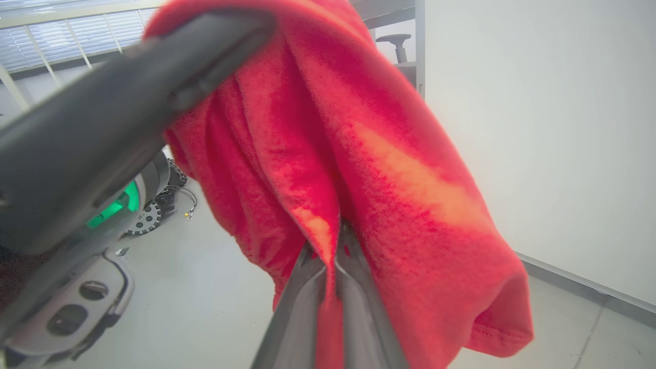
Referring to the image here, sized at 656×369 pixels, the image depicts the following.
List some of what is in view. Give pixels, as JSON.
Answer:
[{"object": "red fabric", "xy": [359, 169]}]

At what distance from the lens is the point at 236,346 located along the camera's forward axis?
60.0 cm

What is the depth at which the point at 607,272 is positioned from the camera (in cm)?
43.6

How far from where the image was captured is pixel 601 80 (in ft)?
1.03

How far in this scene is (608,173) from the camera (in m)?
0.36
